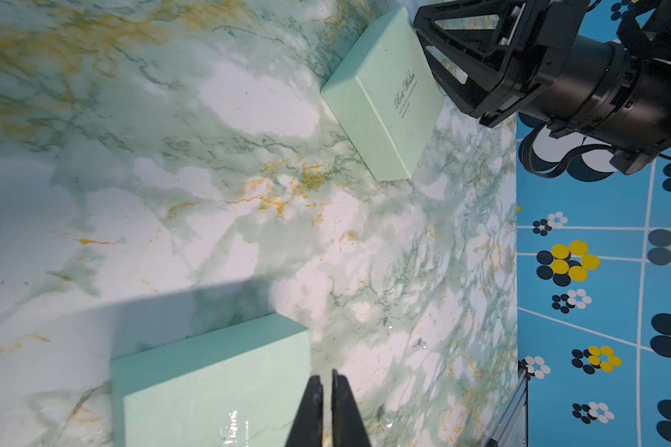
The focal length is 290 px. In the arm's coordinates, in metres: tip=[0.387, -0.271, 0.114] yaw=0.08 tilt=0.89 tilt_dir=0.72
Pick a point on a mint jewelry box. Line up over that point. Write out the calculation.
Mint jewelry box: at (382, 94)
Going straight down, the gripper lands at: (200, 329)
Offset right in the picture: about 0.117 m
Offset up in the picture: about 0.146 m
Picture right, in the arm's axes = (cos(yaw), sin(yaw)) = (cos(0.08), sin(0.08)) = (0.997, 0.080)
Picture up, in the arm's axes = (-sin(yaw), cos(yaw)) = (-0.080, 0.997)
Move = offset right * picture right + offset up * picture up = 0.117 * (0.997, 0.080) + 0.146 * (-0.080, 0.997) = (0.105, 0.155) m
Target = tip + move = (0.387, -0.271) + (0.105, 0.155) = (0.492, -0.116) m
Distance to move = sqrt(0.105^2 + 0.155^2) = 0.187 m
Lined up already (within 0.02 m)? 0.187 >= 0.02, so no
